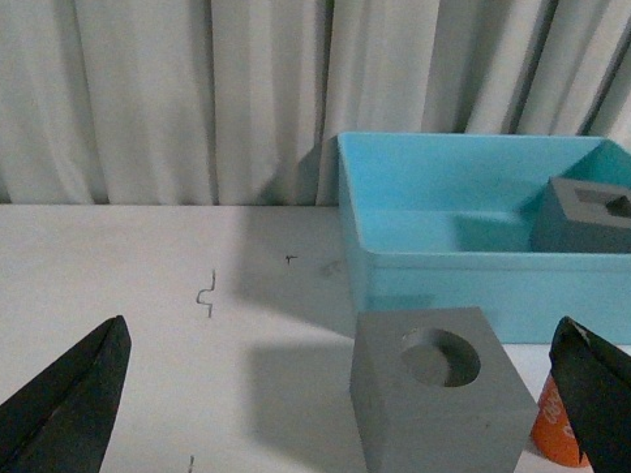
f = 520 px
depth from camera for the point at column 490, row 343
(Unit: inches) 14 in
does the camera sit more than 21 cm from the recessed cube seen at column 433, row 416 yes
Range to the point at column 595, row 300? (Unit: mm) 435 mm
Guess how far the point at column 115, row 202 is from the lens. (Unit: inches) 25 in
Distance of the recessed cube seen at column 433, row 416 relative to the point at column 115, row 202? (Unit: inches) 19 in
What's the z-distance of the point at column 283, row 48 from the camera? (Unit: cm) 53 cm
